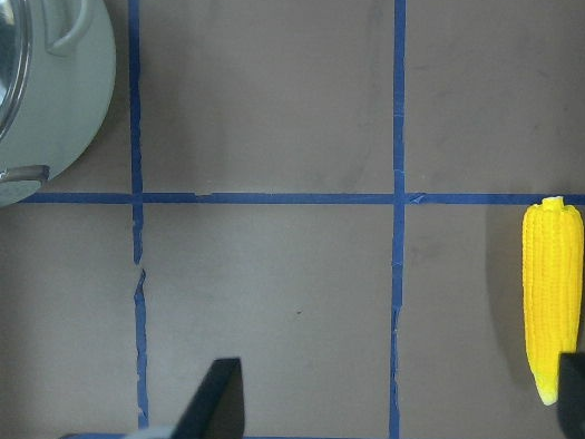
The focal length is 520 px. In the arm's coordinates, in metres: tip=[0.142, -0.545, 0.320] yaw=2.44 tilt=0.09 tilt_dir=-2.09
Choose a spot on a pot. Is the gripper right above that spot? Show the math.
Pot: pixel (58, 54)
Where the gripper would land: (380, 236)
Offset right in the image: about -0.223 m
Offset up in the image: about 0.146 m
Image right, in the arm's axes = (cos(yaw), sin(yaw)) = (cos(2.44), sin(2.44)) = (-0.764, 0.645)
Image up, in the arm's axes = (-sin(yaw), cos(yaw)) = (-0.645, -0.764)
Move = offset right * image right + offset up * image up = -0.223 * (-0.764, 0.645) + 0.146 * (-0.645, -0.764) = (0.076, -0.255) m
New position = tip + move = (0.142, -0.545) + (0.076, -0.255) = (0.218, -0.800) m
Length of the move = sqrt(0.076^2 + (-0.255)^2) = 0.266 m
Lined up (within 0.02 m)? 0.266 >= 0.02, so no
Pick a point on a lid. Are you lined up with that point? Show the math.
Lid: pixel (13, 0)
Where the gripper would land: (380, 236)
Offset right in the image: about -0.241 m
Offset up in the image: about 0.178 m
Image right, in the arm's axes = (cos(yaw), sin(yaw)) = (cos(2.44), sin(2.44)) = (-0.764, 0.645)
Image up, in the arm's axes = (-sin(yaw), cos(yaw)) = (-0.645, -0.764)
Move = offset right * image right + offset up * image up = -0.241 * (-0.764, 0.645) + 0.178 * (-0.645, -0.764) = (0.069, -0.291) m
New position = tip + move = (0.142, -0.545) + (0.069, -0.291) = (0.211, -0.836) m
Length of the move = sqrt(0.069^2 + (-0.291)^2) = 0.299 m
Lined up (within 0.02 m)? 0.299 >= 0.02, so no
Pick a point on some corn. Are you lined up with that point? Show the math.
Corn: pixel (553, 228)
Where the gripper would land: (380, 236)
Offset right in the image: about 0.143 m
Offset up in the image: about 0.010 m
Image right, in the arm's axes = (cos(yaw), sin(yaw)) = (cos(2.44), sin(2.44)) = (-0.764, 0.645)
Image up, in the arm's axes = (-sin(yaw), cos(yaw)) = (-0.645, -0.764)
Move = offset right * image right + offset up * image up = 0.143 * (-0.764, 0.645) + 0.010 * (-0.645, -0.764) = (-0.116, 0.085) m
New position = tip + move = (0.142, -0.545) + (-0.116, 0.085) = (0.026, -0.460) m
Length of the move = sqrt((-0.116)^2 + 0.085^2) = 0.144 m
Lined up (within 0.02 m)? 0.144 >= 0.02, so no
